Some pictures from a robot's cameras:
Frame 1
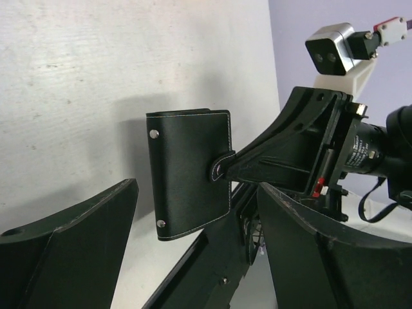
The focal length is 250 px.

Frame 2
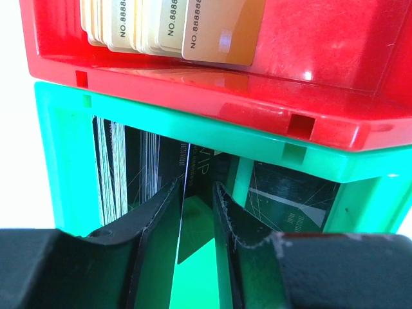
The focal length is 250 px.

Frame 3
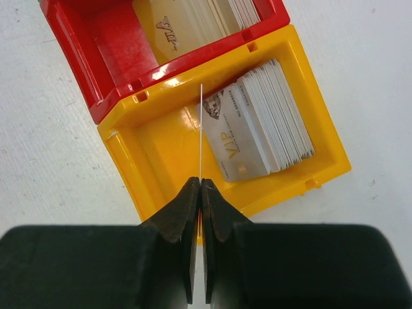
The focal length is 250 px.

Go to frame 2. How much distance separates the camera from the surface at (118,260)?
Maybe 1.9 in.
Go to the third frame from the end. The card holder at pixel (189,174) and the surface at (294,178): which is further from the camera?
Farther: the surface at (294,178)
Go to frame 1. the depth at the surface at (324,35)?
Its depth is about 9.1 in.
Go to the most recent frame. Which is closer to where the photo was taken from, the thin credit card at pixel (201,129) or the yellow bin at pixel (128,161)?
The yellow bin.
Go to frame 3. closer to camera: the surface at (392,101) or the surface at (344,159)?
The surface at (344,159) is closer to the camera.
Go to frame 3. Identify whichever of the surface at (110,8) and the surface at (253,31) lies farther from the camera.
The more distant is the surface at (110,8).
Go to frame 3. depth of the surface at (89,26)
It's 9.9 in away.
